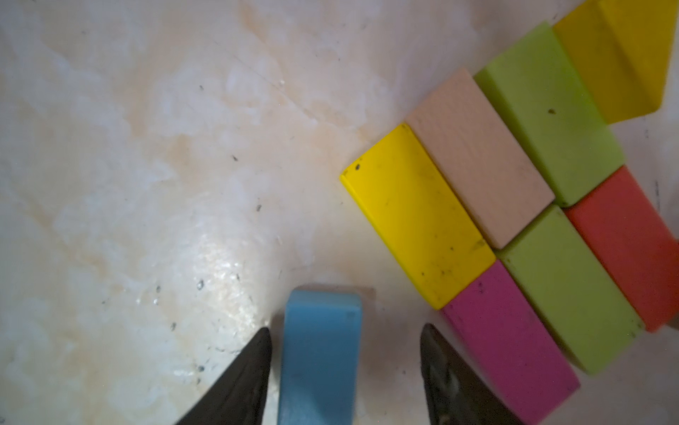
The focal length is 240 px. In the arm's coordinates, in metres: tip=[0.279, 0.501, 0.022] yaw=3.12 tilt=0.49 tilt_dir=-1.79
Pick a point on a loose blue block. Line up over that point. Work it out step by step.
Loose blue block: at (319, 367)
Spot straight below the gripper: (341, 345)
Error right in the image ≈ -0.009 m
Error up in the image ≈ -0.002 m
Image right, in the arm's axes = (cos(yaw), sin(yaw)) = (cos(3.12), sin(3.12)) = (-1.000, 0.022)
Image up, in the arm's axes = (-sin(yaw), cos(yaw)) = (-0.022, -1.000)
Move = error right × image right + error up × image up = -0.009 × (-1.000, 0.022) + (-0.002) × (-0.022, -1.000) = (0.009, 0.002) m
Target = tip + move = (0.279, 0.501) + (0.009, 0.002) = (0.288, 0.503) m
Length of the move = √(0.009² + 0.002²) = 0.009 m
Already lined up (within 0.02 m)? 0.009 < 0.02, so yes
